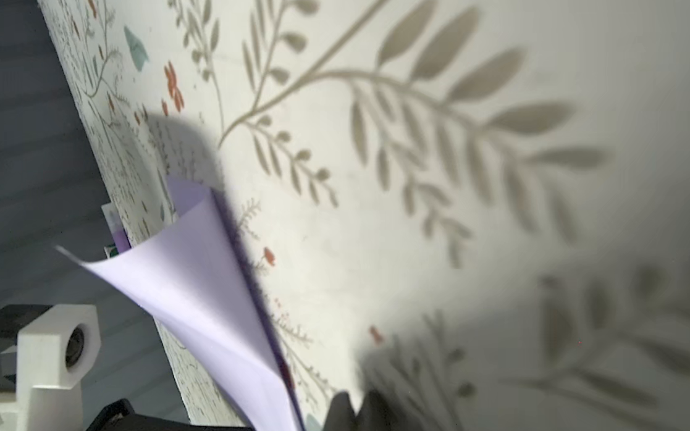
How much distance separates the camera from the point at (x=182, y=5)?
11.5 cm
Of the point at (x=32, y=219) and the point at (x=87, y=332), which lies nearer to the camera?
the point at (x=87, y=332)
how much deeper in the frame is the point at (x=126, y=110) than the point at (x=361, y=198)
16.6 cm
depth from camera for the point at (x=349, y=105)
6.9 cm
Checking: how far is the point at (x=349, y=105) from the point at (x=87, y=332)?
22.3 cm
the camera and the point at (x=67, y=46) more than 20 cm apart?
yes
